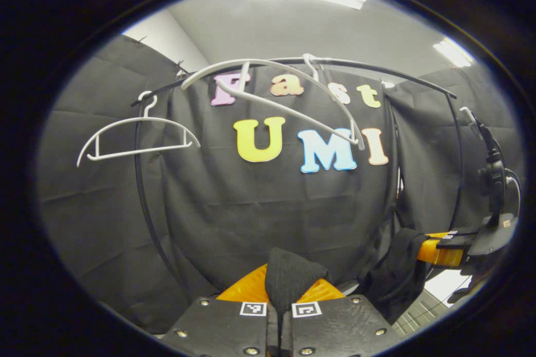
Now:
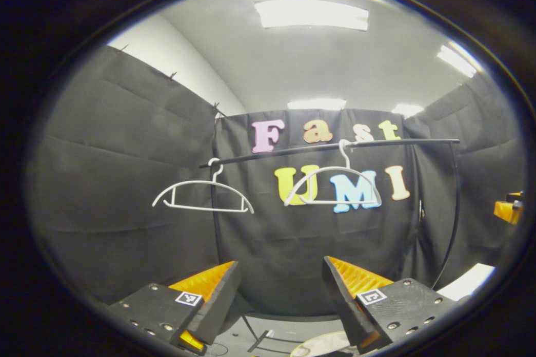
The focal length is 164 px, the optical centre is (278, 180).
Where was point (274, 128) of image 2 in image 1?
[238, 80]
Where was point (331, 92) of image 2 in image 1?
hidden
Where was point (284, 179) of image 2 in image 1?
[245, 131]
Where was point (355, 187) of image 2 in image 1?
[326, 145]
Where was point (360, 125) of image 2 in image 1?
[336, 84]
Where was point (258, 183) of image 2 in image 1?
[214, 137]
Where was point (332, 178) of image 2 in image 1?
[300, 133]
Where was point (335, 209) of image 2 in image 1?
[302, 168]
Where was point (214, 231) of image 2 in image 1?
[162, 195]
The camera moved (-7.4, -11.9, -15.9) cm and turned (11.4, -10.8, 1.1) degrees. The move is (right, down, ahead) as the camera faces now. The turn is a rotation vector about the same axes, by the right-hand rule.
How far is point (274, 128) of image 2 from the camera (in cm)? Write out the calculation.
In image 1: (238, 80)
Lens distortion: too large to triangulate
Depth by eye ≈ 135.0 cm
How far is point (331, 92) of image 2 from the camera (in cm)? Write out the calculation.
In image 1: hidden, so can't triangulate
Depth by eye ≈ 252.0 cm
